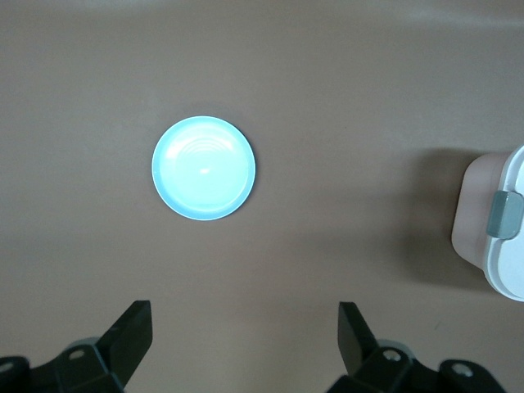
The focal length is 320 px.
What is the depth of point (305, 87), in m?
0.563
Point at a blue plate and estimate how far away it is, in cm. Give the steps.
Pixel: (204, 169)
Endpoints: (151, 168), (255, 168)
Apparent size = 255 - 151 = 104 px
Real size ≈ 18.7 cm
Depth = focal length · real size / apparent size = 320 · 18.7 / 104 = 57.5 cm
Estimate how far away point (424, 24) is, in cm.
54.7
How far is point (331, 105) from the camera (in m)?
0.566
